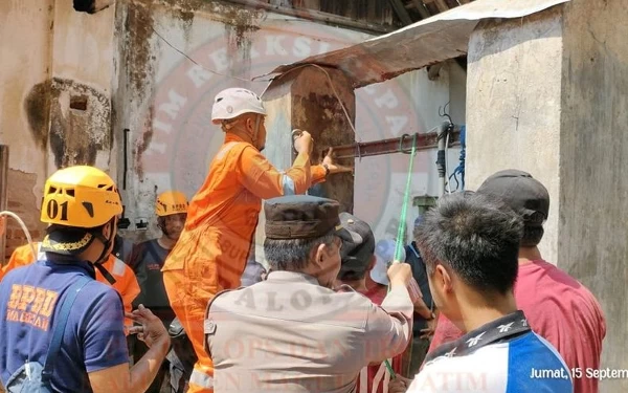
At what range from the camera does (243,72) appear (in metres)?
8.14

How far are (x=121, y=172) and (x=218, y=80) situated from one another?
1.57 m

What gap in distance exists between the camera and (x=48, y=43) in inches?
271

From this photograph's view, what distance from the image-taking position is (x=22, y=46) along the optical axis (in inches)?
265

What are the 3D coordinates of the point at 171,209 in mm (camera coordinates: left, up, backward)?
(1318, -116, -6391)

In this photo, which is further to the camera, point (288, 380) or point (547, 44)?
point (547, 44)

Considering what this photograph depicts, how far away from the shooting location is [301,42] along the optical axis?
836cm

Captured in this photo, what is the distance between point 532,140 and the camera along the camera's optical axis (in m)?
2.99

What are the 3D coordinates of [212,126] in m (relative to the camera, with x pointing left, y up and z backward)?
(1.16, 0.81, -7.99)

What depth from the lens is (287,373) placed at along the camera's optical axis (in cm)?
206

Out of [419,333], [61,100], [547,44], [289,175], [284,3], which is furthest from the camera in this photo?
[284,3]

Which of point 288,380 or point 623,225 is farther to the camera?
point 623,225

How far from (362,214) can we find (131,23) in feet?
11.5

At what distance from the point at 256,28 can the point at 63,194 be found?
6142 mm

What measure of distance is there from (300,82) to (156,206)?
2.84 metres

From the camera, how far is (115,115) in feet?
23.9

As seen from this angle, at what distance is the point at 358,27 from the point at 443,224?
7.34 m

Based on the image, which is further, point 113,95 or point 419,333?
point 113,95

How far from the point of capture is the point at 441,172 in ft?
11.8

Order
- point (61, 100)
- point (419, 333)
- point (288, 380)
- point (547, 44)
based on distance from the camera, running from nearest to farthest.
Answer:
1. point (288, 380)
2. point (547, 44)
3. point (419, 333)
4. point (61, 100)

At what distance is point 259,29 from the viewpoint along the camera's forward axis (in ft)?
26.8

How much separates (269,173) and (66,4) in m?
4.32

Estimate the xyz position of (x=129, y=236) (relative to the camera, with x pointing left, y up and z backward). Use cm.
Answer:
(195, -42, -733)
